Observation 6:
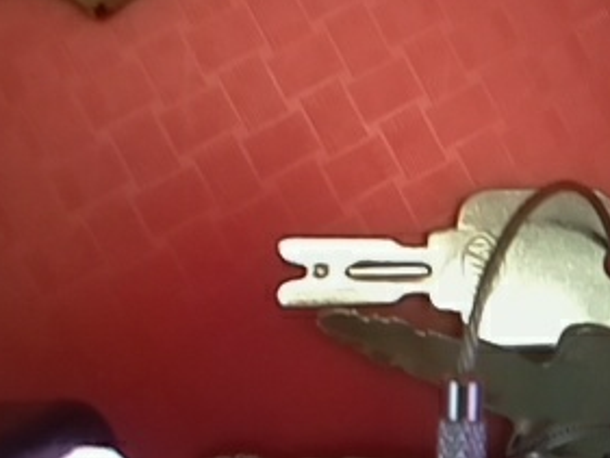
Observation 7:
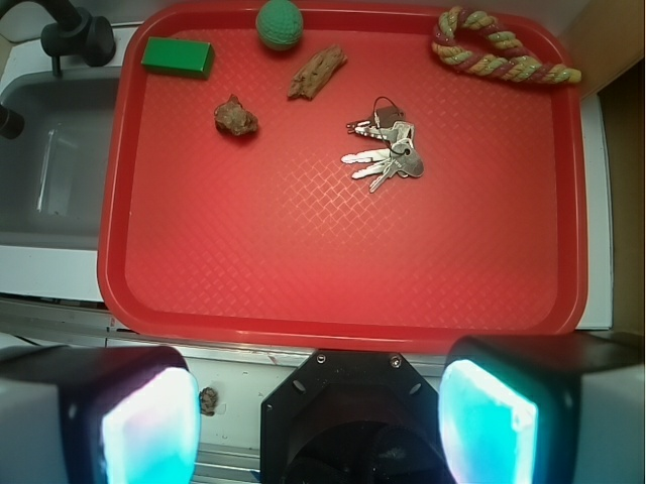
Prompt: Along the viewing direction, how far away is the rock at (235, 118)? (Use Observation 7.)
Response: 271 millimetres

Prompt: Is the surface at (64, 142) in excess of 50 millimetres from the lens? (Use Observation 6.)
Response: Yes

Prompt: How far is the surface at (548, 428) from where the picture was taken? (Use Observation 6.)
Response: 97 millimetres

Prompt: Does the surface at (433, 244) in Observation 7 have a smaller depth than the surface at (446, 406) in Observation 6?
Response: No

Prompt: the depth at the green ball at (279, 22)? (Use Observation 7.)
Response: 269 millimetres

